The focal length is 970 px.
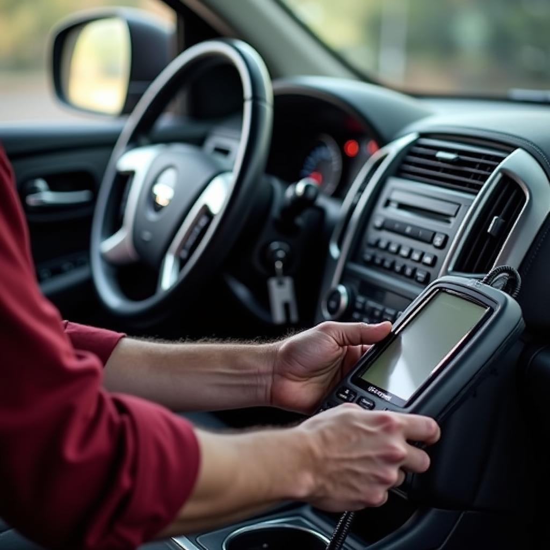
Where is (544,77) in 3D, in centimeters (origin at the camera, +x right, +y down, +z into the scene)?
(73, -53, 262)

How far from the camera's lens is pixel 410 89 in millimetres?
2516

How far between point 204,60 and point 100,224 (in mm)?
432

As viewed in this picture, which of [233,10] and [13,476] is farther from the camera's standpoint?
[233,10]

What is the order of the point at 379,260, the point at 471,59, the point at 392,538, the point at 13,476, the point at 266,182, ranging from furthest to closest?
the point at 471,59 > the point at 266,182 > the point at 379,260 > the point at 392,538 > the point at 13,476

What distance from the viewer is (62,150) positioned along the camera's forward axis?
2.58m

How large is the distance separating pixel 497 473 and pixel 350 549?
0.26 meters

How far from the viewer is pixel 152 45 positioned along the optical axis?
9.11 ft

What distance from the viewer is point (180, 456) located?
0.89 meters

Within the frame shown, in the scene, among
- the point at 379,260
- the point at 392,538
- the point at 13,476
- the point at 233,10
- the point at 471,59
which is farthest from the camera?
the point at 471,59

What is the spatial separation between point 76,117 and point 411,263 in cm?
160

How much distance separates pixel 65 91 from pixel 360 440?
87.0 inches

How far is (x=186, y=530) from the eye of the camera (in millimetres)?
940

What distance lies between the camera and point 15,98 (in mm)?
7336

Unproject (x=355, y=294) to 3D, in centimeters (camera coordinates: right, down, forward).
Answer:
(14, 4, 175)

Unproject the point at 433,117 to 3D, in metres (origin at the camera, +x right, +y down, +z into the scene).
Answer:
(0.31, -0.30, 1.87)

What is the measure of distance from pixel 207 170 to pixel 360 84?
0.41 meters

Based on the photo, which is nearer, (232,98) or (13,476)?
(13,476)

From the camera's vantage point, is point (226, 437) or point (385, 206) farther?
point (385, 206)

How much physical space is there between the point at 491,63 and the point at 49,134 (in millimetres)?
7903

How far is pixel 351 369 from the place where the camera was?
1.25 m

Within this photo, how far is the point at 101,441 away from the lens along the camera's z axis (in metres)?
0.86

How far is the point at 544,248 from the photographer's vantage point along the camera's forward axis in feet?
4.61
